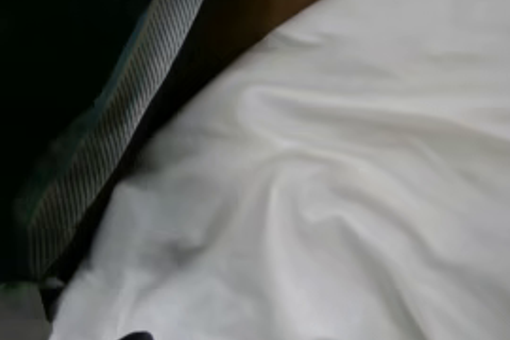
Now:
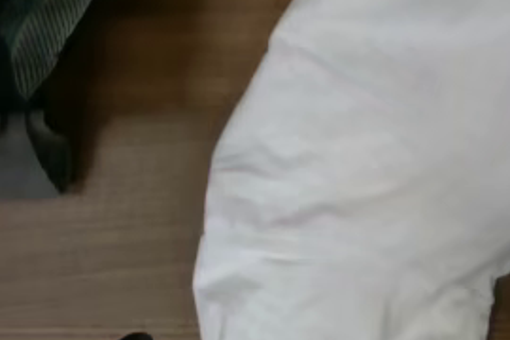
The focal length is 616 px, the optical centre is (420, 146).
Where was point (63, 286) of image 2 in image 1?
out of view
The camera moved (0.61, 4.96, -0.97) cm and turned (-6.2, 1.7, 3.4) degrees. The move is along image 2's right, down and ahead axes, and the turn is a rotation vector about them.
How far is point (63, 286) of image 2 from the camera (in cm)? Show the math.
In image 1: out of view, so can't triangulate
Depth by eye ≈ 32.4 cm
